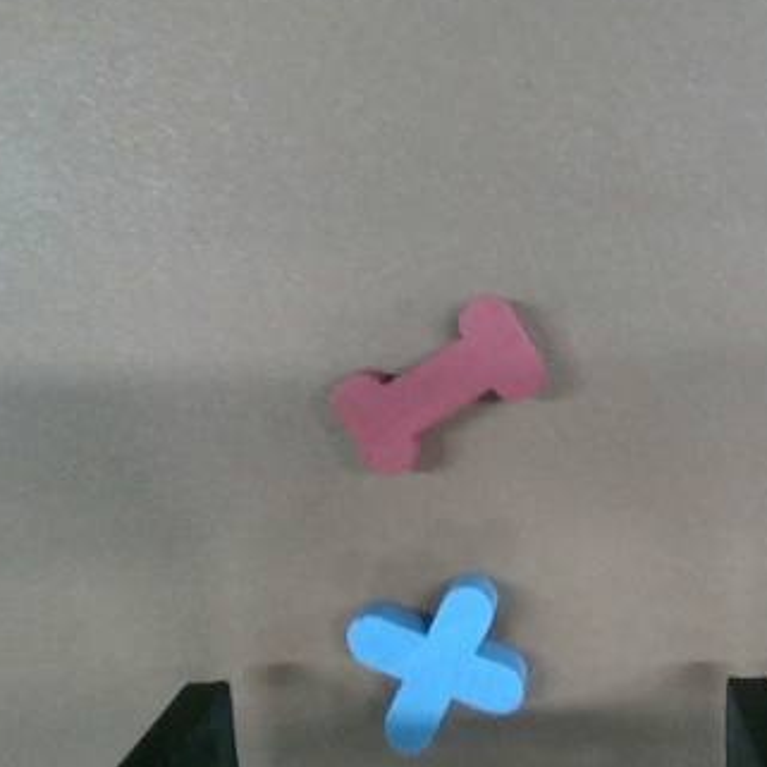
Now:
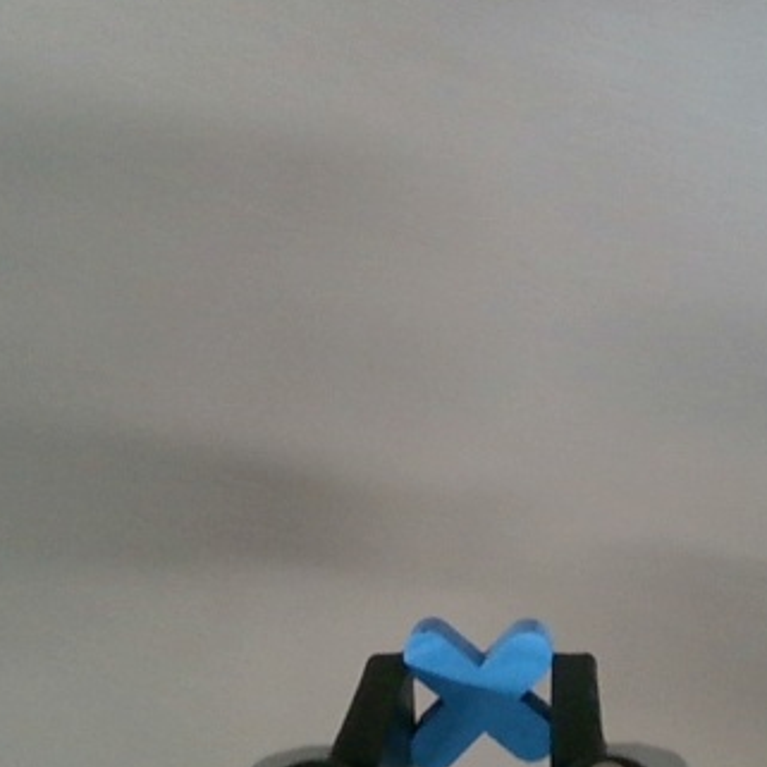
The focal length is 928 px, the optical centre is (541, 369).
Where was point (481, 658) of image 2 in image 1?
moved
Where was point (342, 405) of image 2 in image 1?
out of view
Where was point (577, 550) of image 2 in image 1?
out of view
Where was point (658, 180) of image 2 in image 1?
out of view
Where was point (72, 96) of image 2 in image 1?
out of view
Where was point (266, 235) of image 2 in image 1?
out of view
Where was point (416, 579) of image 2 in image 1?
out of view
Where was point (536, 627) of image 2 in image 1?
moved
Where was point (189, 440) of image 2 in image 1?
out of view
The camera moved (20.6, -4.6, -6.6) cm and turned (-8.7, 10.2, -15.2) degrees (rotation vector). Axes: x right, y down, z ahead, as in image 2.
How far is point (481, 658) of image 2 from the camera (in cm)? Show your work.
In image 1: it moved, so can't triangulate
Estimated depth ~ 15.1 cm
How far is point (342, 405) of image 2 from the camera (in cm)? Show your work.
In image 1: out of view, so can't triangulate
Estimated depth ~ 22.9 cm
